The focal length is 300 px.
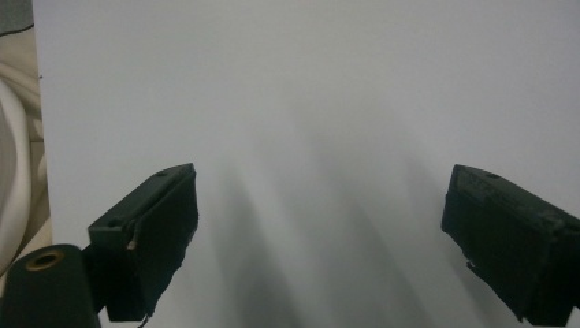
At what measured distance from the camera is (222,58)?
0.180m

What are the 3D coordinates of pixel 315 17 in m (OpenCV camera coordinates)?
(0.017, -0.098, 0.197)

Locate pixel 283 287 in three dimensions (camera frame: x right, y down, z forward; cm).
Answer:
(-0.2, 4.9, 11.7)

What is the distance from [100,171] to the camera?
0.144m

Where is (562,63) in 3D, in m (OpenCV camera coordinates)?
(0.159, -0.058, 0.172)

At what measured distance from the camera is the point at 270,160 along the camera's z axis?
0.475 feet

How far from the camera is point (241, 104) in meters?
0.162

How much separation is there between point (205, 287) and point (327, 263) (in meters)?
0.050

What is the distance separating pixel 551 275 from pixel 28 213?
251 millimetres

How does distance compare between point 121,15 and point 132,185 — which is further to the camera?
point 121,15

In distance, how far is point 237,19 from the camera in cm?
19.7

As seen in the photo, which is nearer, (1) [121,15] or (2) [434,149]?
(2) [434,149]

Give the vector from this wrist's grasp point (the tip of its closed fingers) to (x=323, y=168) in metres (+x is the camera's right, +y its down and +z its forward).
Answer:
(0.007, -0.004, 0.030)

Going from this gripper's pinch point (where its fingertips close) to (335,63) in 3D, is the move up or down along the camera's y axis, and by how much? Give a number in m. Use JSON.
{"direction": "up", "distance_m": 0.066}

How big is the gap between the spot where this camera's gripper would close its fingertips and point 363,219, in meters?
0.034

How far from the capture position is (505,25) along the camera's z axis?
190mm

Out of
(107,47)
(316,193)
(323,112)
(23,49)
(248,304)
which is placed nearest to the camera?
(248,304)

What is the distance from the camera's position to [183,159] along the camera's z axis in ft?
0.480

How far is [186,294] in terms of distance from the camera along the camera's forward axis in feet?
0.382

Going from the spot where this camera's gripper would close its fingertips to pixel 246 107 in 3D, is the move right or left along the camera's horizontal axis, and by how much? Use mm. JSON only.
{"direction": "left", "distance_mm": 32}

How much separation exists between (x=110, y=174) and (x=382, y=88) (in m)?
0.148

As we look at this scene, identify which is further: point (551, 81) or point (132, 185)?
point (551, 81)

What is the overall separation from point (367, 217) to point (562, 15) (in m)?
0.197

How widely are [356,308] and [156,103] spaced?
0.468 feet

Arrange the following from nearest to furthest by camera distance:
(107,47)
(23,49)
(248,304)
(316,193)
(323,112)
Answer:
1. (248,304)
2. (316,193)
3. (323,112)
4. (107,47)
5. (23,49)

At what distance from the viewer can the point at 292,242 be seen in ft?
0.411
